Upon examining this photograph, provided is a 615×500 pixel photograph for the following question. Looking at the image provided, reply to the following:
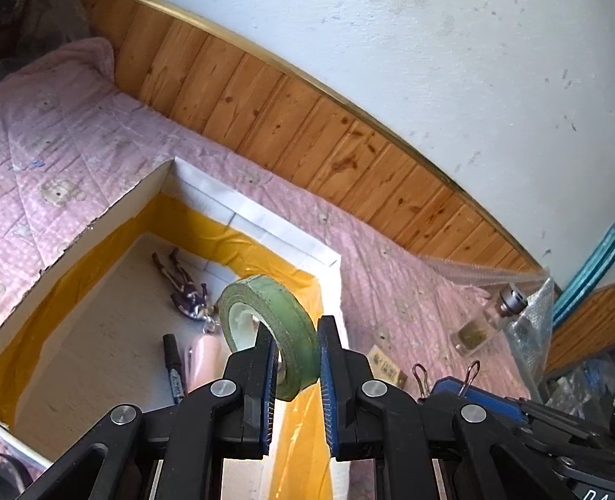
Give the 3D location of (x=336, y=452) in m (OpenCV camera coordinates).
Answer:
(0.008, 0.049, 0.068)

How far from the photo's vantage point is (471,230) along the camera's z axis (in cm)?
84.2

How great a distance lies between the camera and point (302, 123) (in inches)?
26.48

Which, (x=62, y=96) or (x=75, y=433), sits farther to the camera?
(x=62, y=96)

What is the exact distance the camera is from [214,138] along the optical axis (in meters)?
0.686

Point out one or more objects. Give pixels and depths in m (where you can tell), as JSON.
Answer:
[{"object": "glass bottle", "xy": [483, 329]}, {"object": "black marker", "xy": [173, 371], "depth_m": 0.270}, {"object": "green tape roll", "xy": [272, 329], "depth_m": 0.103}, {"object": "white cardboard box", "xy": [256, 219], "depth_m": 0.356}]

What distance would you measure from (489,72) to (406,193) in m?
0.372

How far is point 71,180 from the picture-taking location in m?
0.357

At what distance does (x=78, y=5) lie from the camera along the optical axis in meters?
0.435

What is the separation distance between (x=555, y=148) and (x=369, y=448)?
976mm

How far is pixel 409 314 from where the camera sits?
0.635 meters

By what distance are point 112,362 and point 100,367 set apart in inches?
0.52

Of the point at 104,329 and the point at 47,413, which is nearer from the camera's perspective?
the point at 47,413

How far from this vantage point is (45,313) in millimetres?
167

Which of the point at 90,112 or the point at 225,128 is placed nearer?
the point at 90,112

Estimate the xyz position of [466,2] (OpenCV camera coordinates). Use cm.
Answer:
(35.5, -53.1, 49.6)

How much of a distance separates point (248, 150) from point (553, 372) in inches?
76.24

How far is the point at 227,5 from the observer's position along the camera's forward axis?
51.6 centimetres
